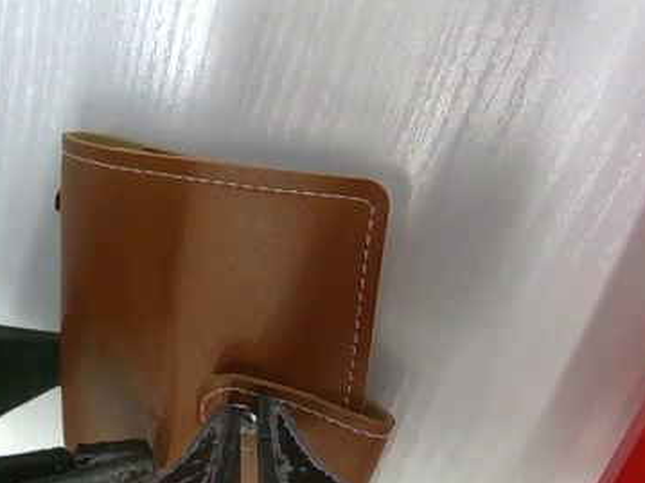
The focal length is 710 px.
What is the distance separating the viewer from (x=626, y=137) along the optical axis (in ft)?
0.427

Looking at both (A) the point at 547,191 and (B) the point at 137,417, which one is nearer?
(A) the point at 547,191

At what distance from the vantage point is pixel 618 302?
0.446 feet

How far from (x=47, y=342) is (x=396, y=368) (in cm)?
8.8

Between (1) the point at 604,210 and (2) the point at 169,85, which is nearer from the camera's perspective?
(1) the point at 604,210

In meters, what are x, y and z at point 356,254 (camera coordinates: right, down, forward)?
(0.007, 0.003, 0.144)

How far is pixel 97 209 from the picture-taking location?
158mm

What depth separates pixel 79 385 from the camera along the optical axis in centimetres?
17.1

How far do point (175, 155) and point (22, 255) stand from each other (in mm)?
61

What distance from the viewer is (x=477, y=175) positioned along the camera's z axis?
0.140m

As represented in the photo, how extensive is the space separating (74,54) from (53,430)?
0.343ft

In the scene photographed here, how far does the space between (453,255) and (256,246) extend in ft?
0.132

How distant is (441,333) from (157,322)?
63 millimetres

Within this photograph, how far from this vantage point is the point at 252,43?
0.149 m

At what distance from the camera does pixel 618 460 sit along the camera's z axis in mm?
116

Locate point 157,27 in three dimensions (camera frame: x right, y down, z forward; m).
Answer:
(-0.036, -0.046, 0.156)

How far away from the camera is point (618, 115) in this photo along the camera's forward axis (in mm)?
130

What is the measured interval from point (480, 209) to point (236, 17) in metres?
0.063

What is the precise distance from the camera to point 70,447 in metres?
0.176

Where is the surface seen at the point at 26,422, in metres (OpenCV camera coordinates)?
(-0.088, 0.053, 0.198)
